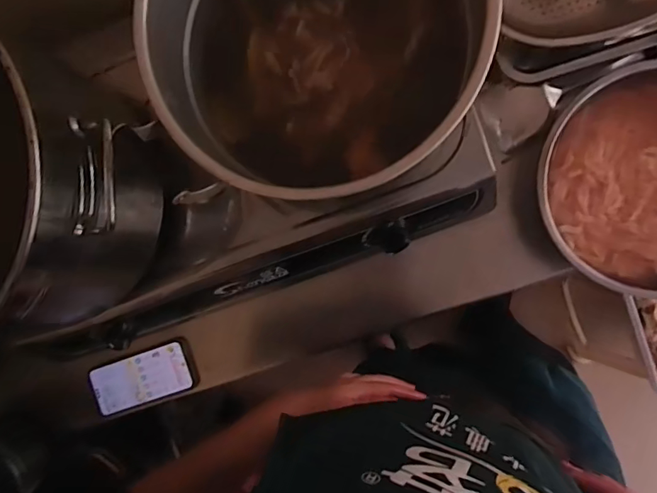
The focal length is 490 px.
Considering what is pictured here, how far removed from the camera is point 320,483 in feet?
1.059

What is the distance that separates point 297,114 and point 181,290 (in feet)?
0.956

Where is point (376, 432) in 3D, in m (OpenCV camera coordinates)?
(0.038, 0.149, 0.393)

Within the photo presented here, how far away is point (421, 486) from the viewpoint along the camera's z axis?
0.330 metres

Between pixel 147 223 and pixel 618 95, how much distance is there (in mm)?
626

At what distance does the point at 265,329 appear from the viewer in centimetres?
79.1

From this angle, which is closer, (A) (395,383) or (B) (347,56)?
(B) (347,56)

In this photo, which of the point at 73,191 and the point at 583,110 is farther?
the point at 583,110

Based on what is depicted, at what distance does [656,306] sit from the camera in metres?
0.902

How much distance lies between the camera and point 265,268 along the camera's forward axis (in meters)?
0.678

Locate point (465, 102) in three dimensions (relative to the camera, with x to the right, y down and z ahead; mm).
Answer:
(115, -121, 416)

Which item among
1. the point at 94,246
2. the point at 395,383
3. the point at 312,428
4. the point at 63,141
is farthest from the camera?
the point at 395,383

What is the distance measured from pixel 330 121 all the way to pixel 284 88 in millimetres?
63

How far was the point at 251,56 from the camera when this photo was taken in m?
0.556

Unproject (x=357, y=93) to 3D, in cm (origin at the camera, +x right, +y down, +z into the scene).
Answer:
(3.2, -17.3, 55.8)

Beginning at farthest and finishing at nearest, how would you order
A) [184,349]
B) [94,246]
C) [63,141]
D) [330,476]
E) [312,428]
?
[184,349], [94,246], [63,141], [312,428], [330,476]

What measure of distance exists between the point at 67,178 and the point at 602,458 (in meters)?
0.627

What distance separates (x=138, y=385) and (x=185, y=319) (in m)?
0.133

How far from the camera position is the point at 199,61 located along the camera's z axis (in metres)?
0.552

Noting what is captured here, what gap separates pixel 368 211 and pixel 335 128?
0.122 m

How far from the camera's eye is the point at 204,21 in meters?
0.541

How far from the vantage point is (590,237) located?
655 mm

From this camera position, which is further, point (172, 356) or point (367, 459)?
point (172, 356)
